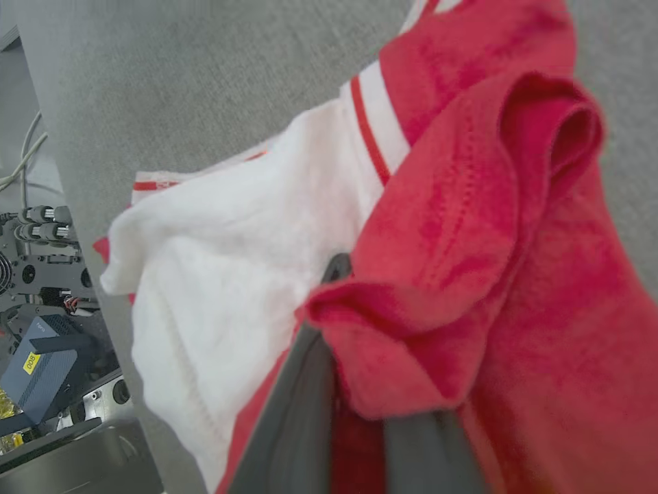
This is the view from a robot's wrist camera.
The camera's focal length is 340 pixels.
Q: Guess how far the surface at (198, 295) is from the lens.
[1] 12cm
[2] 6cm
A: [1] 12cm
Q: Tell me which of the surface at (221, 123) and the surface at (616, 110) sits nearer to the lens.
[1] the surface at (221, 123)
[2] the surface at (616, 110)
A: [2] the surface at (616, 110)
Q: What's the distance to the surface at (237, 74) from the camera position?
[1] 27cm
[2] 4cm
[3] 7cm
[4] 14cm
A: [4] 14cm
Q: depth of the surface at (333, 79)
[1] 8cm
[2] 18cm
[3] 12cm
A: [3] 12cm
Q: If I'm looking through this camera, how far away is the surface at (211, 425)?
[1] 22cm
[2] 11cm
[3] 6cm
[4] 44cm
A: [2] 11cm
